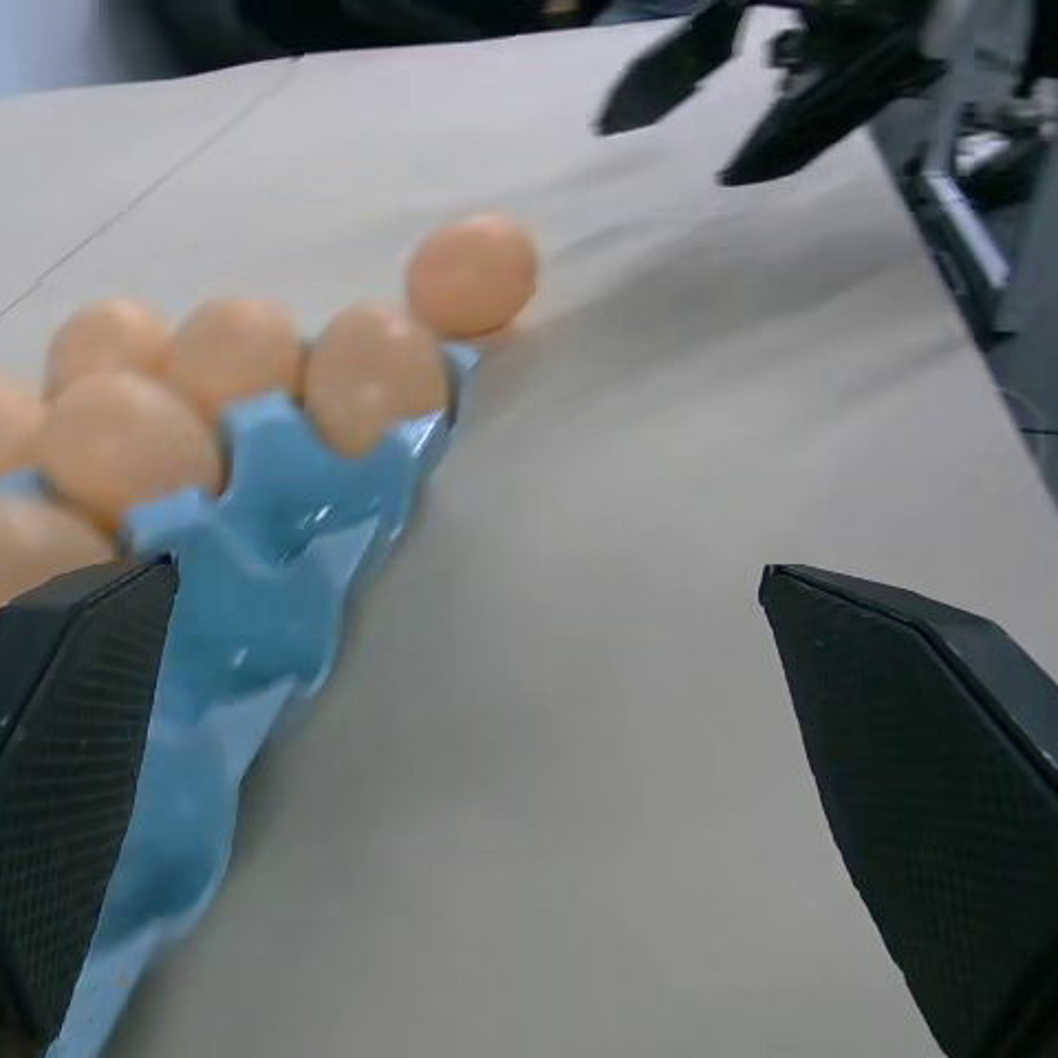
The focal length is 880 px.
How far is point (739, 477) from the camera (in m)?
0.24
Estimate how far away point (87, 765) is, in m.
0.07
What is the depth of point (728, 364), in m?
0.29
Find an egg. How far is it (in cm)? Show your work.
Position in the image: (470, 276)
Endpoints: (406, 300), (536, 256)
Apparent span = sqrt((536 - 406)**2 + (300 - 256)**2) = 137 px
Actual span ~ 4.7 cm
Depth = focal length * actual span / apparent span = 880 * 4.7 / 137 = 30.2 cm
